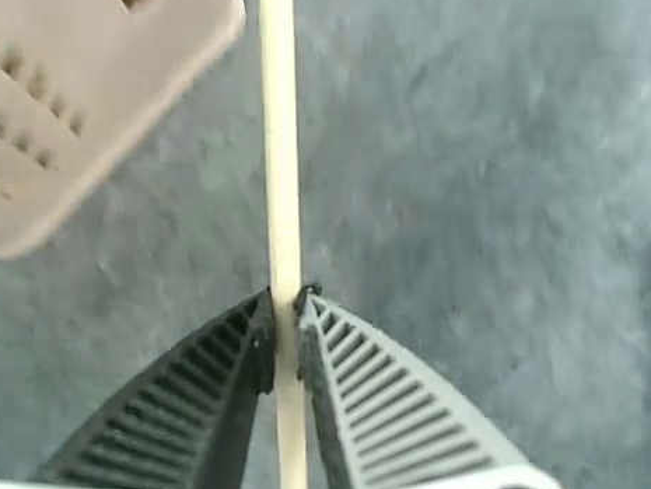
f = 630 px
Can you tell how far the spot at x=11, y=213 is from the camera?
20.7 centimeters

How far from the camera would you say the spot at x=503, y=39 is?
25.1 centimeters

If you measured straight from the spot at x=503, y=39 to the spot at x=157, y=109 with a ruler, what would you get?
13.8 centimeters

does the spot at x=556, y=439 exceed 37 centimeters in distance from the camera
(yes/no)
no

How far into the scene is the spot at x=140, y=241, counting from the camera?
24.1 centimeters

How far does the spot at x=157, y=109 lie from the point of view of this shot?
23.3 centimeters

How far do you reckon the spot at x=11, y=213 is from the spot at x=556, y=439?
19.9 centimeters

